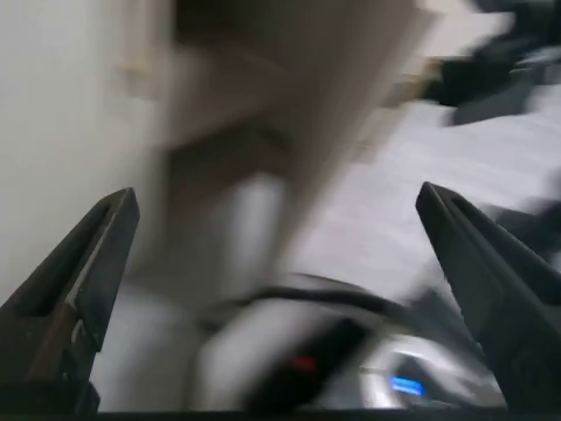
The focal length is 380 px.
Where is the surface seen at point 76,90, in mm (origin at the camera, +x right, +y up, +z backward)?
(-206, 121, -366)

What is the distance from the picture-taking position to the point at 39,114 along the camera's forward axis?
1.159ft

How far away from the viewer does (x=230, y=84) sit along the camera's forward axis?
71.2cm

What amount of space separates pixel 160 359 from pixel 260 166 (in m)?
0.500

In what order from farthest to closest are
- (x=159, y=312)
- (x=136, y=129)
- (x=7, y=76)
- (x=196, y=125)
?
(x=159, y=312) > (x=196, y=125) > (x=136, y=129) > (x=7, y=76)

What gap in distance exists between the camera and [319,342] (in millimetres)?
913

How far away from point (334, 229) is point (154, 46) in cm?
77.8

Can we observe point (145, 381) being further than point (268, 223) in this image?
No

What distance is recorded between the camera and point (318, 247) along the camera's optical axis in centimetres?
104.0

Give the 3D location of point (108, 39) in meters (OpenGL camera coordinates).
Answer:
(-0.166, 0.165, -0.353)

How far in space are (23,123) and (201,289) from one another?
58.6 cm

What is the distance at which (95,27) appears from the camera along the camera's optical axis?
33.5 centimetres

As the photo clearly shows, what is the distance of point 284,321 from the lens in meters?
0.899

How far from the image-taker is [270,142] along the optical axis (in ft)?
3.123

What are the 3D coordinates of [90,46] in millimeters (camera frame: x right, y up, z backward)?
(-179, 155, -344)

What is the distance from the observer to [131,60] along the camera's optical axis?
390 mm

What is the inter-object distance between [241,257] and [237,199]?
0.163m

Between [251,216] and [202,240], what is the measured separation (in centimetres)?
15.1

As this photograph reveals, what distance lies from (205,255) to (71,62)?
2.030ft

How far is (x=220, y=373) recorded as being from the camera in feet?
2.519

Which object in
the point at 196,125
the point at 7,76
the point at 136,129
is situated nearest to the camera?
the point at 7,76

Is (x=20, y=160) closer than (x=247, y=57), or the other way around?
(x=20, y=160)

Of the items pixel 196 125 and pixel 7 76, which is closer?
pixel 7 76
